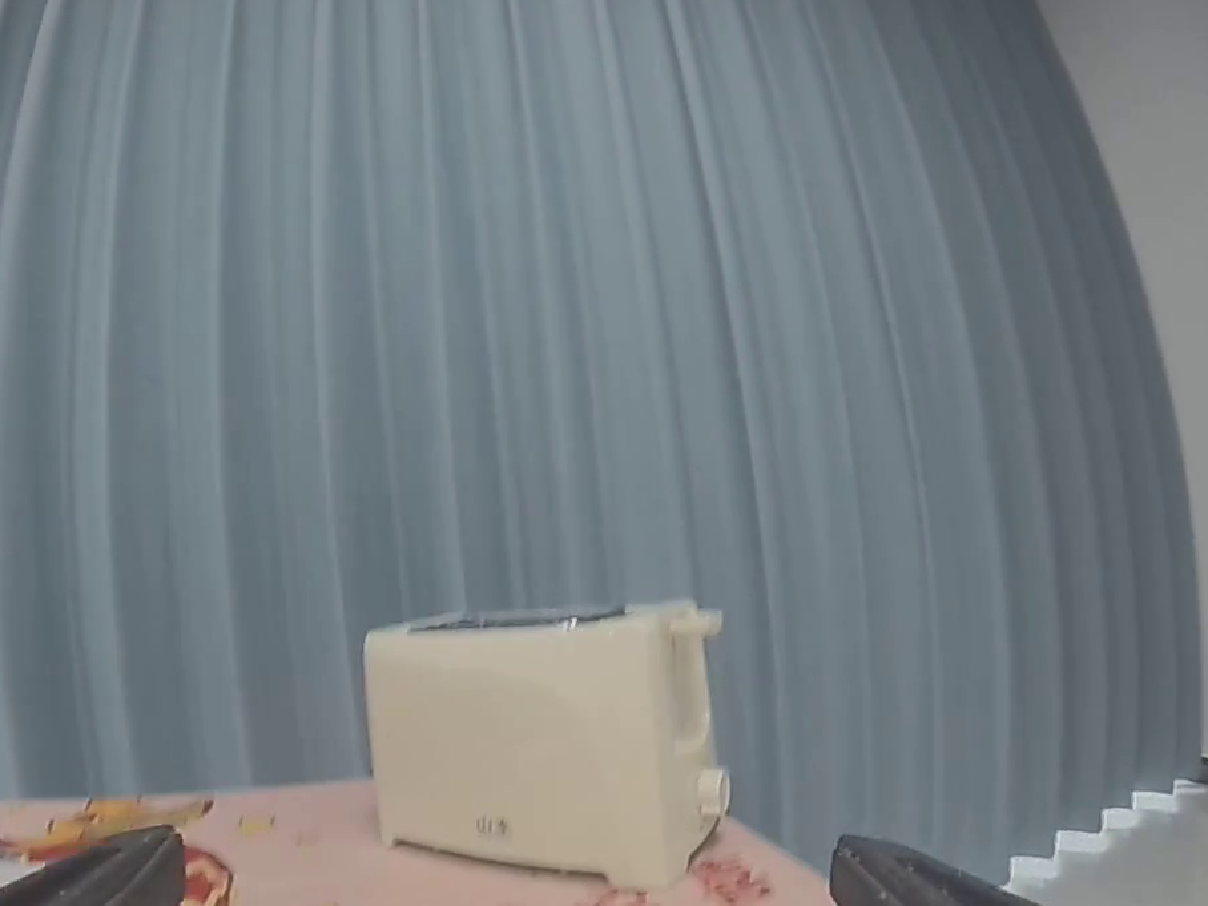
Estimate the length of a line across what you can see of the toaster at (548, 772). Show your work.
Actual span ≈ 16.3 cm
Edges: (540, 610), (554, 870)
Apparent span = √((554 − 540)² + (870 − 610)²) = 260 px
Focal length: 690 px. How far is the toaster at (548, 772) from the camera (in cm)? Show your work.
Distance from the camera = focal length × actual span / apparent span = 690 × 16.3 / 260 = 43.3 cm
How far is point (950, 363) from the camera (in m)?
1.442
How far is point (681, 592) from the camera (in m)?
1.263
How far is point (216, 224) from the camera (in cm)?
115.8
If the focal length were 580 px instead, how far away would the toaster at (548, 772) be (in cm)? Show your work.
Distance from the camera = focal length × actual span / apparent span = 580 × 16.3 / 260 = 36.4 cm
